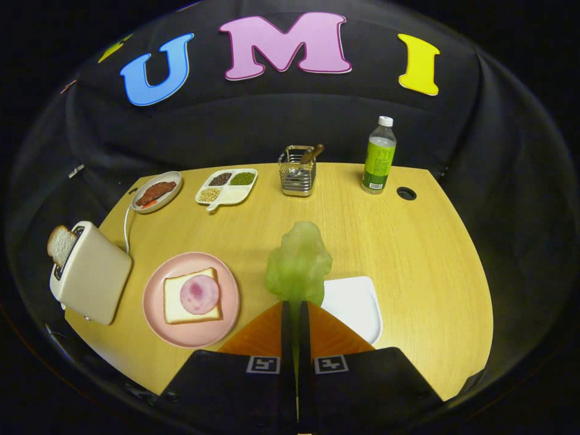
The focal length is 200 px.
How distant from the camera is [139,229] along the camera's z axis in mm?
447

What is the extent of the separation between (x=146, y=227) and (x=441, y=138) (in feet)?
3.439

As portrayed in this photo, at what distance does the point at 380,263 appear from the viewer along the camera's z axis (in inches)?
12.50

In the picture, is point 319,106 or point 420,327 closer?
point 420,327

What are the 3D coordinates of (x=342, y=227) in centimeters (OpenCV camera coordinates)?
(10.6, 2.3, 39.1)

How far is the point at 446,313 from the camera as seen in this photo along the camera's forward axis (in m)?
0.217

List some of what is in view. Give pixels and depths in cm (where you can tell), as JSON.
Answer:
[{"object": "lettuce", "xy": [298, 263]}, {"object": "pink plate", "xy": [156, 302], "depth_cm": 26.7}, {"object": "white tray", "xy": [356, 305], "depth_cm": 25.9}, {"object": "light wood-grain counter", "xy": [389, 241], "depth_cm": 34.9}]

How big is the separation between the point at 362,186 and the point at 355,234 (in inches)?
6.82

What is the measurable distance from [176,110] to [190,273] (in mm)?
597

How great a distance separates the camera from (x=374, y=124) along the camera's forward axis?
0.529 m

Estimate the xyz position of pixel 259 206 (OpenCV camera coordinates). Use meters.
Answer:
(-0.072, -0.030, 0.463)

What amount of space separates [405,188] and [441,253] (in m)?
0.233

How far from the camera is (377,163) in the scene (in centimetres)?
38.7

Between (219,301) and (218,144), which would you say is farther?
(218,144)

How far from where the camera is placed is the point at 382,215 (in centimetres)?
40.3

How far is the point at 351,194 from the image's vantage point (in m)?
0.467

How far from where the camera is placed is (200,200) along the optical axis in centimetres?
49.0
